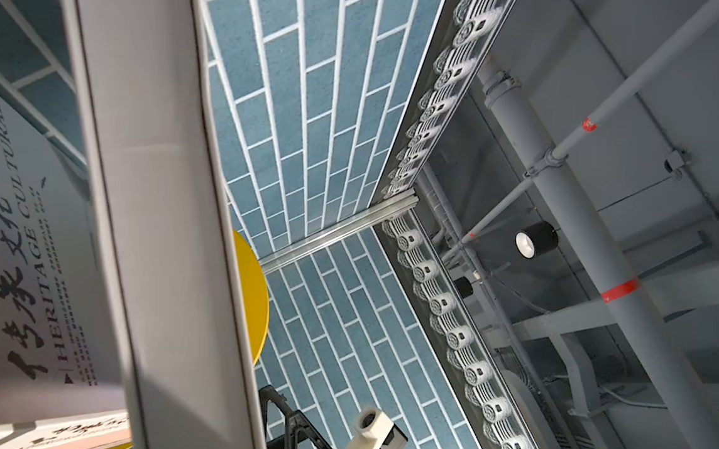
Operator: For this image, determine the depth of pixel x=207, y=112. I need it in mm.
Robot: Approximately 87 mm.
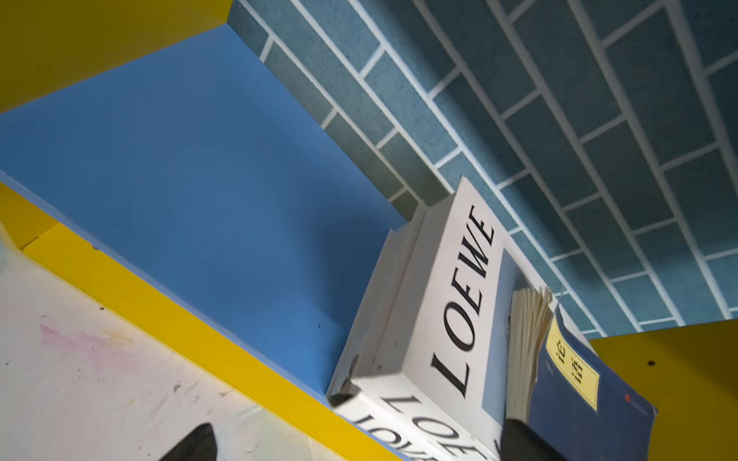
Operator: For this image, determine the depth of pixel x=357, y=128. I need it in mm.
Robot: Approximately 370 mm.
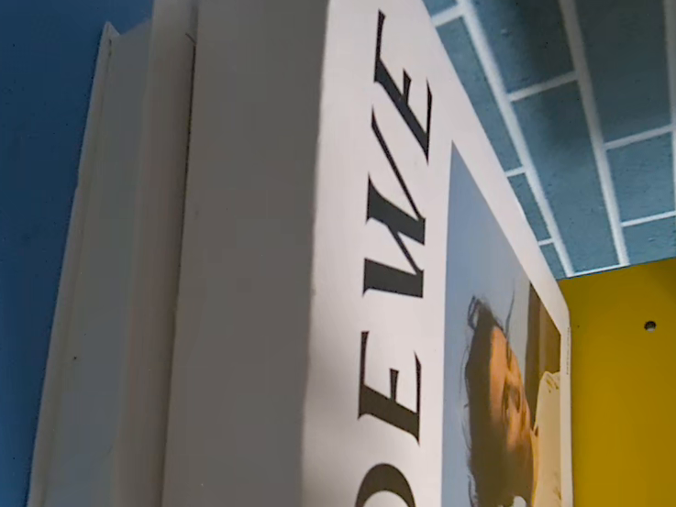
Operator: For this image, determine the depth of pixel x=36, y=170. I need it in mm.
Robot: Approximately 168 mm.
